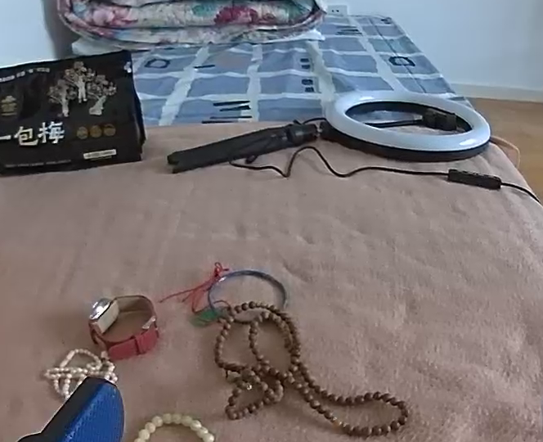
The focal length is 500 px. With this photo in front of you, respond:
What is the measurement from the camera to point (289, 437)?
31.9 centimetres

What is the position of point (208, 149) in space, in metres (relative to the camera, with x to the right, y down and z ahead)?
(-0.084, -0.094, 0.658)

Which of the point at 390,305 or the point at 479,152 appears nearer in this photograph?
the point at 390,305

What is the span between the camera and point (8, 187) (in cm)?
63.5

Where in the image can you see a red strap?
(123, 326)

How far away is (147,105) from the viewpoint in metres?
0.888

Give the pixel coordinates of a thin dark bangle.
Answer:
(248,286)

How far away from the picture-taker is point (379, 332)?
39.5 cm

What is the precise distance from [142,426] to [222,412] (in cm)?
5.9

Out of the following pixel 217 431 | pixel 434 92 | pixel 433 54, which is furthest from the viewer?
pixel 433 54

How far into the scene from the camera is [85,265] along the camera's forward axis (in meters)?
0.486

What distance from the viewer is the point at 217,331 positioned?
0.407m

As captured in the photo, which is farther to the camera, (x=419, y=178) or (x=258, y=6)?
(x=258, y=6)

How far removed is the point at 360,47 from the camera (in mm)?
1255

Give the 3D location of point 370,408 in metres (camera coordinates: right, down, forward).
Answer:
(0.068, 0.133, 0.335)

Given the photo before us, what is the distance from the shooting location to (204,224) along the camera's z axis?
1.775 ft

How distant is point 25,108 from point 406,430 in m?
0.615

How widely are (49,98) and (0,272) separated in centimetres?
26.7

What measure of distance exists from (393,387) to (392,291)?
0.107m
